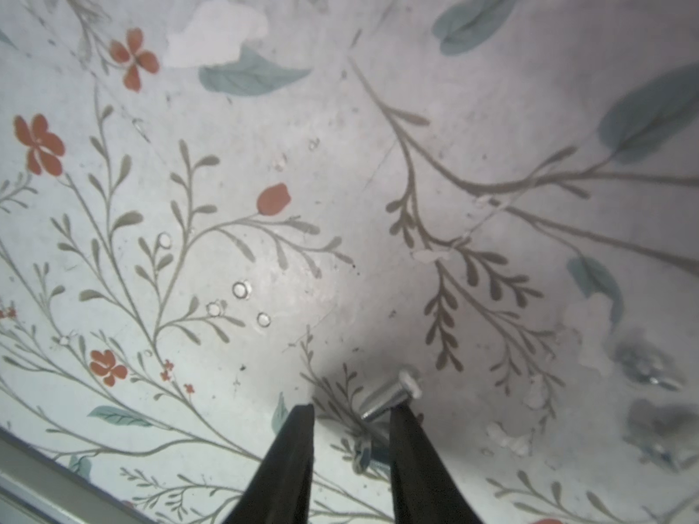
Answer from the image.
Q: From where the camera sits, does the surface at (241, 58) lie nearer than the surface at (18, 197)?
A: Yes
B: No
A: A: Yes
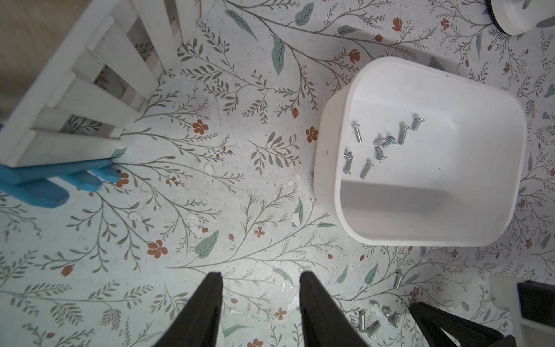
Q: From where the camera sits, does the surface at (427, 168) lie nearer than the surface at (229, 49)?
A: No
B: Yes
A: A: No
